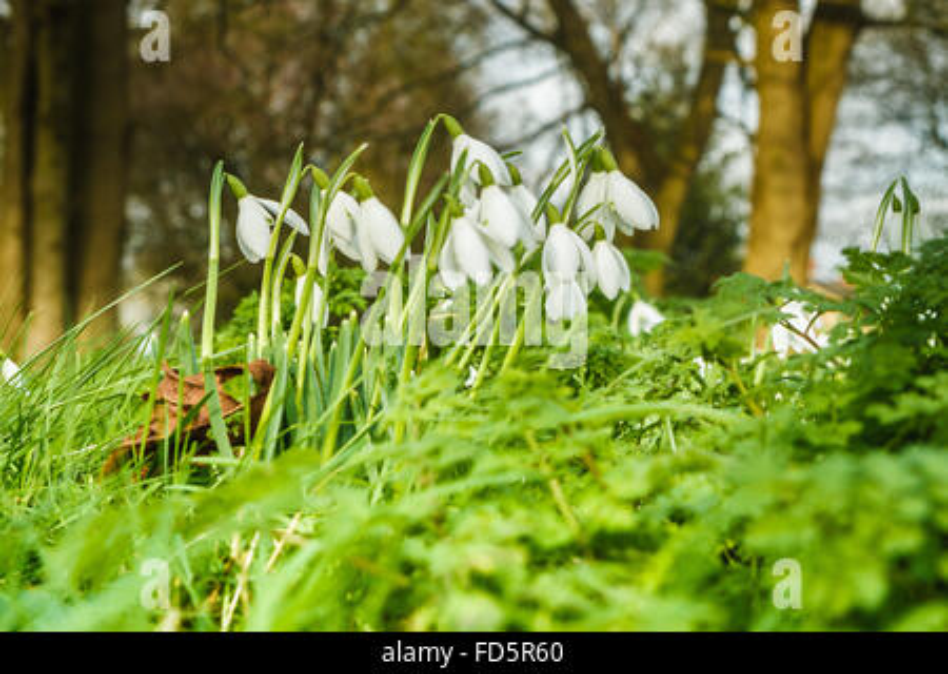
What gripper opening do I need for the green stem @ x=211, y=264?
4 millimetres
Which thing is bigger actually, the snowdrop flower @ x=565, y=272 or the clump of snowdrops?
the clump of snowdrops
In the real world, how long is the white snowdrop petal @ x=344, y=224?
22 millimetres
Planning a pinch grasp on the snowdrop flower @ x=565, y=272: how wide is it?
16 millimetres
gripper aperture needed for the white snowdrop petal @ x=344, y=224?
9 millimetres
